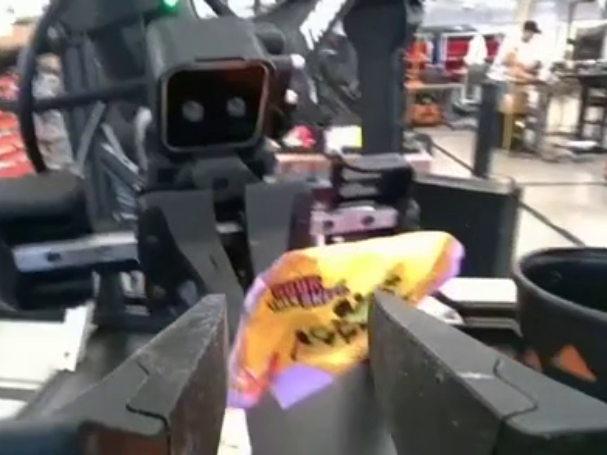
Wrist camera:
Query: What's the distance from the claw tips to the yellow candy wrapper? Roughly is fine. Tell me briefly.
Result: My estimate: 23 mm.
